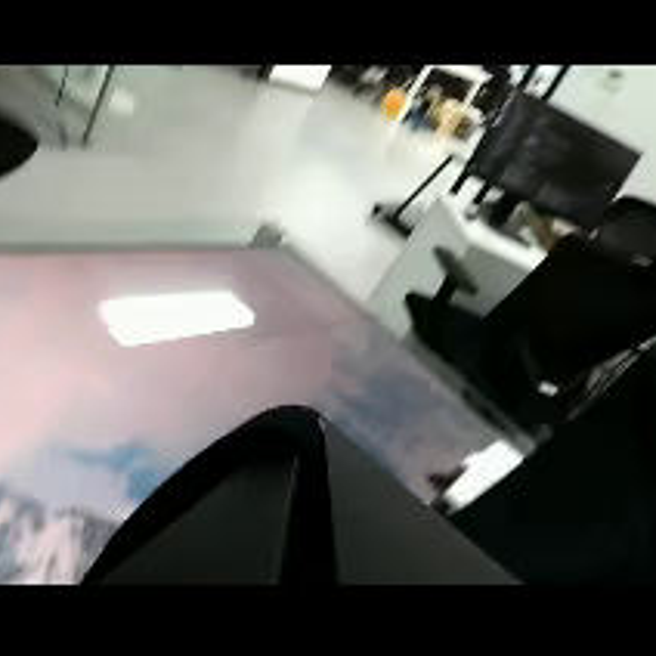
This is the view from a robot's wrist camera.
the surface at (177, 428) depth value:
86.6 centimeters
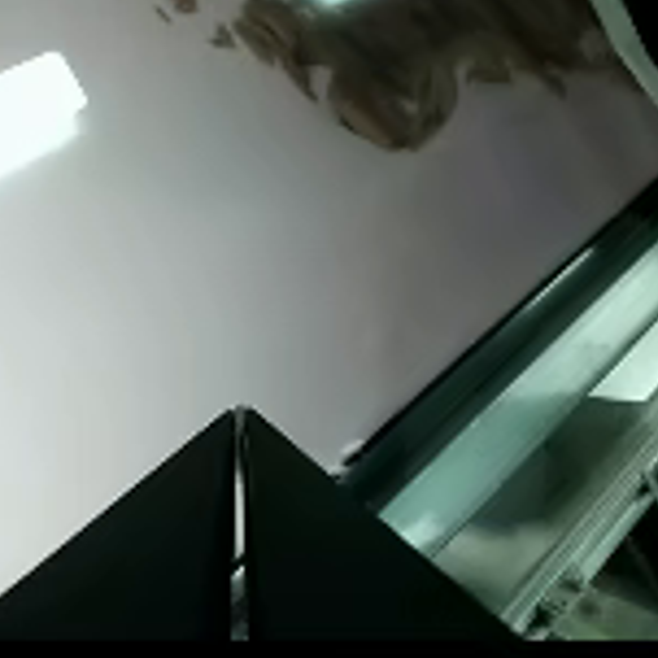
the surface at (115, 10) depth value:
54.0 centimeters
